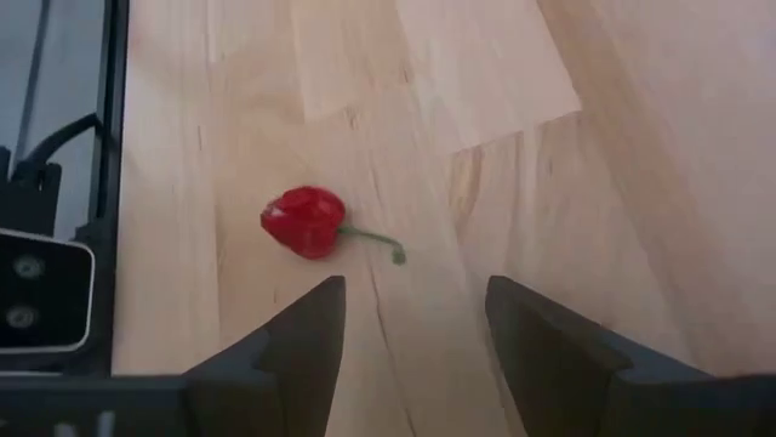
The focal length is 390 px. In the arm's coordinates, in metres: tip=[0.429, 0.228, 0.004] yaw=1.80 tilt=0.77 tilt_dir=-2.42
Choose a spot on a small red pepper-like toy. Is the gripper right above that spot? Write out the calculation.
Small red pepper-like toy: pixel (303, 217)
Where the gripper would land: (434, 292)
Error right in the image ≈ -0.035 m
Error up in the image ≈ 0.022 m
Image right, in the arm's axes = (cos(yaw), sin(yaw)) = (cos(1.80), sin(1.80)) = (-0.227, 0.974)
Image up, in the arm's axes = (-sin(yaw), cos(yaw)) = (-0.974, -0.227)
Move = error right × image right + error up × image up = -0.035 × (-0.227, 0.974) + 0.022 × (-0.974, -0.227) = (-0.013, -0.039) m
New position = tip + move = (0.429, 0.228) + (-0.013, -0.039) = (0.416, 0.189) m
Distance to move = √((-0.013)² + (-0.039)²) = 0.041 m
Lined up (within 0.02 m)? 0.041 ≥ 0.02, so no
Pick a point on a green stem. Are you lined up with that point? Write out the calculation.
Green stem: pixel (346, 230)
Where the gripper would land: (434, 292)
Error right in the image ≈ -0.030 m
Error up in the image ≈ 0.022 m
Image right, in the arm's axes = (cos(yaw), sin(yaw)) = (cos(1.80), sin(1.80)) = (-0.227, 0.974)
Image up, in the arm's axes = (-sin(yaw), cos(yaw)) = (-0.974, -0.227)
Move = error right × image right + error up × image up = -0.030 × (-0.227, 0.974) + 0.022 × (-0.974, -0.227) = (-0.015, -0.034) m
New position = tip + move = (0.429, 0.228) + (-0.015, -0.034) = (0.414, 0.194) m
Distance to move = √((-0.015)² + (-0.034)²) = 0.037 m
Lined up (within 0.02 m)? 0.037 ≥ 0.02, so no
